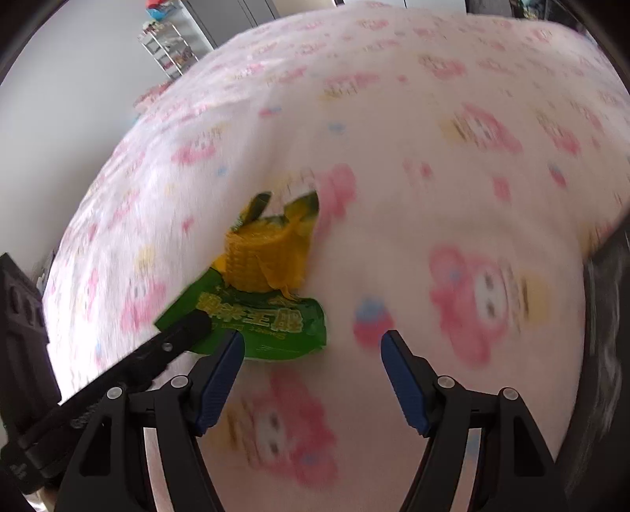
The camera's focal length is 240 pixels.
Pick the farther one: the pink patterned cloth at pixel (433,177) or the surface at (402,363).
the pink patterned cloth at pixel (433,177)
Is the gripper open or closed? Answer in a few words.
It is open.
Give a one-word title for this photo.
Wrapper
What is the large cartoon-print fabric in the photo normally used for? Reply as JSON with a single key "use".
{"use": "covering a bed"}
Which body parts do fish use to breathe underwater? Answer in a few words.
Their gills.
